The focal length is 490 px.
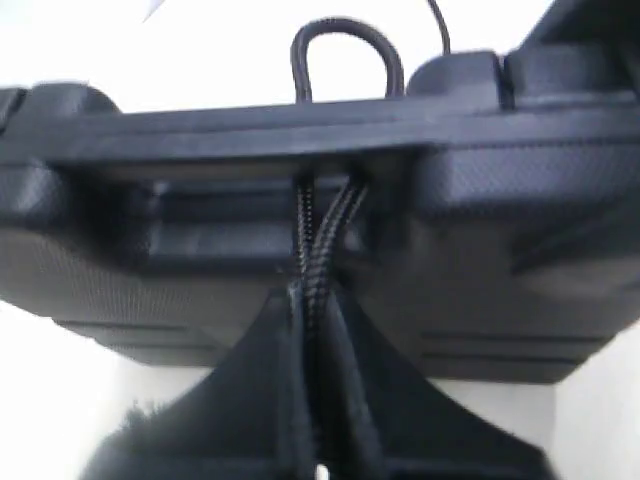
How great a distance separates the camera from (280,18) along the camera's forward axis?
0.543 m

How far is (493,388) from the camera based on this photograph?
30.2cm

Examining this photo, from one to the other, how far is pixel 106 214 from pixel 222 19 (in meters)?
0.473

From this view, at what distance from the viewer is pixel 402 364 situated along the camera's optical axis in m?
0.084

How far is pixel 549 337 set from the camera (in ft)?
0.661

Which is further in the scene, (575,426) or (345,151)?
(575,426)

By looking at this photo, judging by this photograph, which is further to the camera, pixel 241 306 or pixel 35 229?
pixel 241 306

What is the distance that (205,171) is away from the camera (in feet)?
0.415

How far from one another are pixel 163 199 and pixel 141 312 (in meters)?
0.059

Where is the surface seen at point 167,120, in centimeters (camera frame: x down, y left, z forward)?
(-2.5, 3.9, 12.9)

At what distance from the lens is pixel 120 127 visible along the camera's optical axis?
0.428ft

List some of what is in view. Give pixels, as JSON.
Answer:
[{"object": "black cord", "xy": [317, 251]}]

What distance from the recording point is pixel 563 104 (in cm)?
11.8

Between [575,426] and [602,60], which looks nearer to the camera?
[602,60]

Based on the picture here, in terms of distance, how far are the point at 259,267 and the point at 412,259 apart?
46 millimetres

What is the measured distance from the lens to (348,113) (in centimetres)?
12.2

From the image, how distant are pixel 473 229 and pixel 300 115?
0.166ft

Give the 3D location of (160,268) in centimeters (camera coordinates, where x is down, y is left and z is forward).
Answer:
(1.6, 5.0, 15.7)
